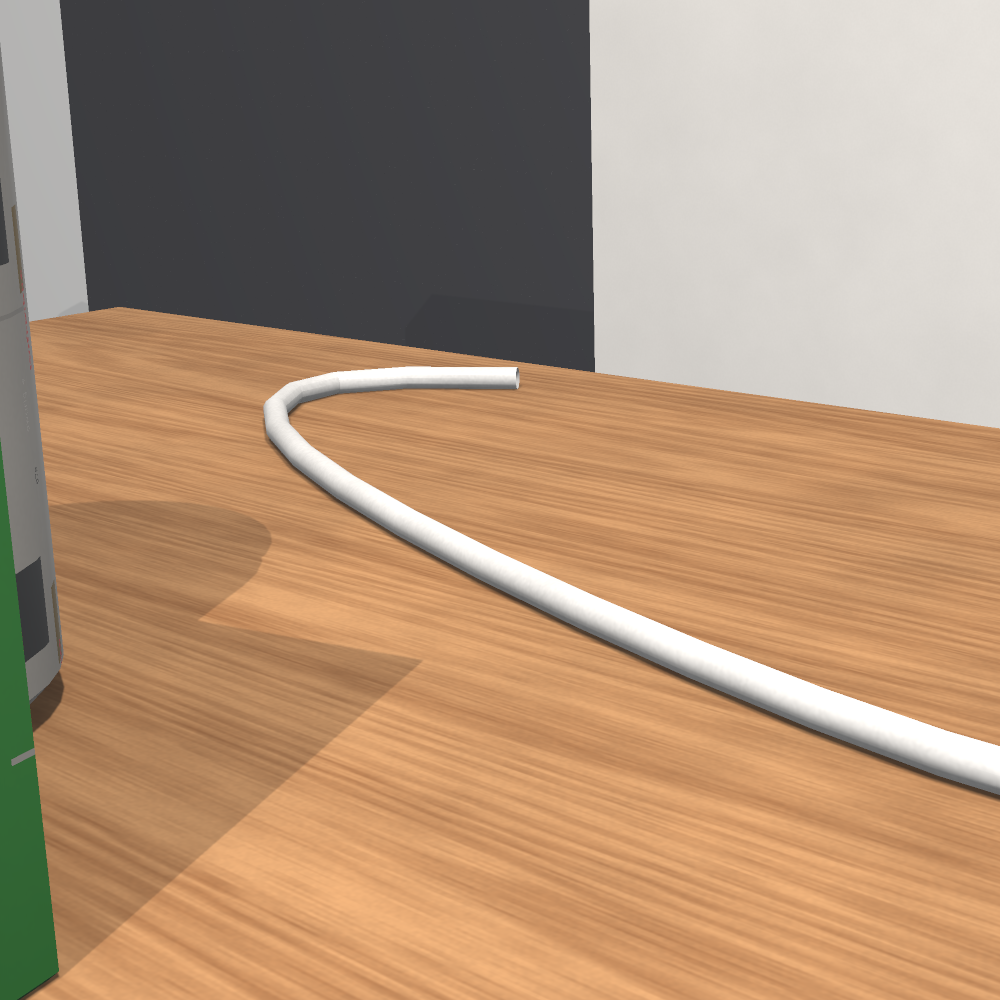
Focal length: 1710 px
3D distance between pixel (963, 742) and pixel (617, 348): 601 millimeters
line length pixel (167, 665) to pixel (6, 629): 94 millimeters
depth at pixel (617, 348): 792 millimeters
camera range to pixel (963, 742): 199 millimeters
